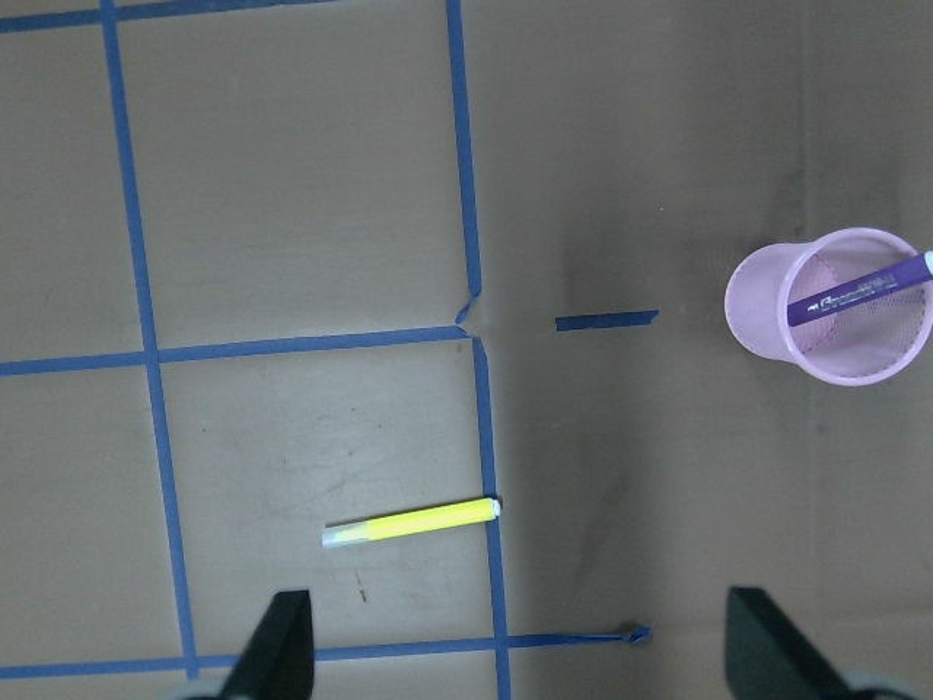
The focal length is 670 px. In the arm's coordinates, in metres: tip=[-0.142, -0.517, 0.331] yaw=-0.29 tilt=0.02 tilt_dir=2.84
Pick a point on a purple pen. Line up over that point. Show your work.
Purple pen: at (866, 292)
Where the gripper would land: (495, 383)
Offset right in the picture ≈ 0.218 m
Offset up in the picture ≈ 0.065 m
Picture right, in the arm's axes = (cos(yaw), sin(yaw)) = (cos(-0.29), sin(-0.29)) = (0.958, -0.286)
Picture up, in the arm's axes = (-sin(yaw), cos(yaw)) = (0.286, 0.958)
Move = offset right × picture right + offset up × picture up = 0.218 × (0.958, -0.286) + 0.065 × (0.286, 0.958) = (0.227, 0.000) m
New position = tip + move = (-0.142, -0.517) + (0.227, 0.000) = (0.085, -0.517) m
Length of the move = √(0.227² + 0.000²) = 0.227 m
Lined up already (within 0.02 m)? 0.227 ≥ 0.02, so no
